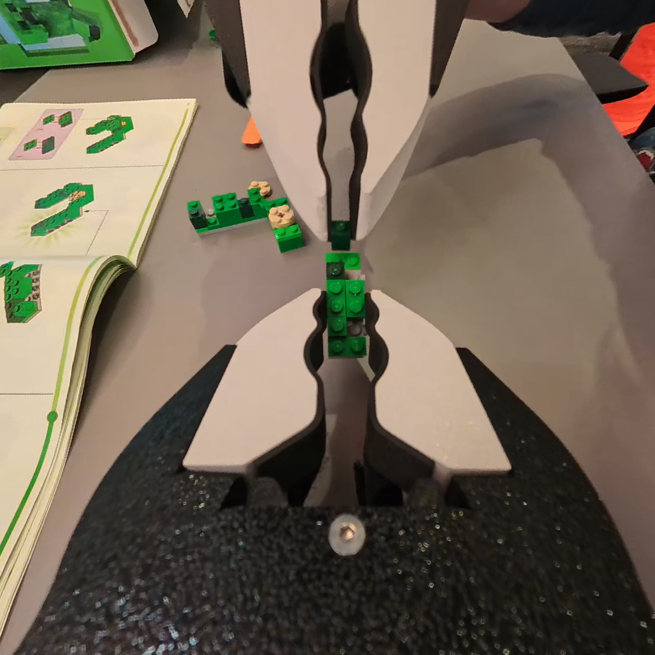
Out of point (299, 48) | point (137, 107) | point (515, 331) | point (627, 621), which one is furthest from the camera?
point (137, 107)

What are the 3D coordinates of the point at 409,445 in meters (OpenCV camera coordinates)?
(0.018, 0.025, 0.067)

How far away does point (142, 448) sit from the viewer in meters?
0.069

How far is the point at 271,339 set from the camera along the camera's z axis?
9.9 cm

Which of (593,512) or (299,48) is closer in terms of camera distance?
(593,512)

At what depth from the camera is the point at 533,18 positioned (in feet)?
0.642

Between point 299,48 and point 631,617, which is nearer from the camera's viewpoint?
point 631,617

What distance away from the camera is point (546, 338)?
0.170m

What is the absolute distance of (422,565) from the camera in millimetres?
47

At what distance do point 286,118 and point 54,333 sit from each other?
0.153m

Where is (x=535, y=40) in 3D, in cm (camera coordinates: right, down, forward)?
(24.1, -33.4, 33.8)

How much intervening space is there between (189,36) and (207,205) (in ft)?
1.005

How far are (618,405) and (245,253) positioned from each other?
0.225 metres

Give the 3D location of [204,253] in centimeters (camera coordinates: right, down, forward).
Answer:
(-8.1, -5.0, 21.0)

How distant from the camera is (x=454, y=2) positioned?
9.7 centimetres

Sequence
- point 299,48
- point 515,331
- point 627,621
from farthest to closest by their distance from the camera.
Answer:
1. point 515,331
2. point 299,48
3. point 627,621

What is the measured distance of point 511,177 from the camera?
23.3cm

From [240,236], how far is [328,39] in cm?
12.1

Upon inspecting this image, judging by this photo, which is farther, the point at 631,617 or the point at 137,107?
the point at 137,107

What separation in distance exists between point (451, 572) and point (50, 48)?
0.519 metres

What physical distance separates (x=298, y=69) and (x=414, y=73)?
0.130ft

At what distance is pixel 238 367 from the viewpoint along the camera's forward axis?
0.292 ft

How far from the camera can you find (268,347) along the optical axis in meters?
0.096
